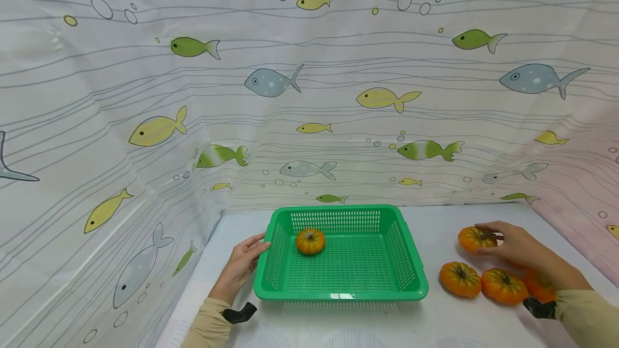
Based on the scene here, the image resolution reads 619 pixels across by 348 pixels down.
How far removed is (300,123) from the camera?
0.577 meters

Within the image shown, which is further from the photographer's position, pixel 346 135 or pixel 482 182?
pixel 482 182

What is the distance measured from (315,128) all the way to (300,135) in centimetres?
4.4

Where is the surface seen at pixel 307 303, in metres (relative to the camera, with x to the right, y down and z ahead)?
(-0.014, 0.324, 0.510)

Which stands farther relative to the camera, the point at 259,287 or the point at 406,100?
the point at 406,100

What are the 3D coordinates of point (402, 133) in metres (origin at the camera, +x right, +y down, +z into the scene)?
(0.232, -0.120, 0.595)

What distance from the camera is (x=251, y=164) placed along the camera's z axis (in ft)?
2.128

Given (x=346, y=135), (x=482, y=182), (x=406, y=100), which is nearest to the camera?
(x=406, y=100)

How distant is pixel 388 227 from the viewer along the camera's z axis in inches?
25.12

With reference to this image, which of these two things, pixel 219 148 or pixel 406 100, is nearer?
pixel 406 100

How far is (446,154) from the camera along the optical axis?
0.638 meters

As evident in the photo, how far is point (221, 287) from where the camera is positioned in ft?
1.528

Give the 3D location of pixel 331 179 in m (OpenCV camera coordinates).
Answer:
(0.055, 0.018, 0.693)

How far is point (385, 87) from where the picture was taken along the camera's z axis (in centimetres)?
52.6

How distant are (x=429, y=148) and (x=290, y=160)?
38.8 cm

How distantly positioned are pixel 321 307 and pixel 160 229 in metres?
0.396

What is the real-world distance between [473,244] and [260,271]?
19.73 inches

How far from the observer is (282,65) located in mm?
477

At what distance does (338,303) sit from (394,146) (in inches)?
17.84

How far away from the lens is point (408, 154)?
634 mm

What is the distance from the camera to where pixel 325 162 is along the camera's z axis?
0.657 metres

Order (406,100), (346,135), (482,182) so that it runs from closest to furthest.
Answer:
(406,100) < (346,135) < (482,182)

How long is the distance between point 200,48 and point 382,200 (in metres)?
0.654
